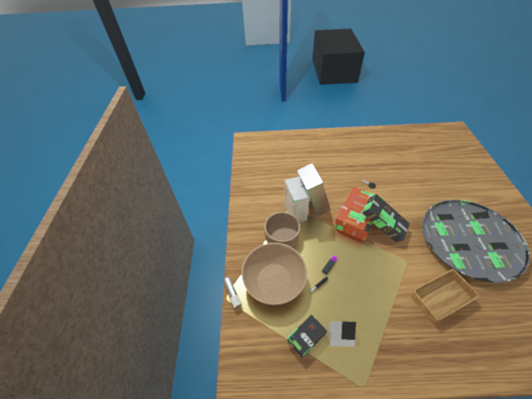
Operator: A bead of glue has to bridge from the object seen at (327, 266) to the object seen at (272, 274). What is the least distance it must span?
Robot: 50 mm
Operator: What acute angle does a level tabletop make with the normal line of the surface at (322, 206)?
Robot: 0°
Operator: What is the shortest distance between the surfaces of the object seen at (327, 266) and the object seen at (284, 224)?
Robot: 84 mm
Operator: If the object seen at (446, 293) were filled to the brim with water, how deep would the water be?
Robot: 21 mm
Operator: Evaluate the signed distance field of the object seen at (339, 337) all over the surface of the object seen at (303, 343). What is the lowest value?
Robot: 6 mm
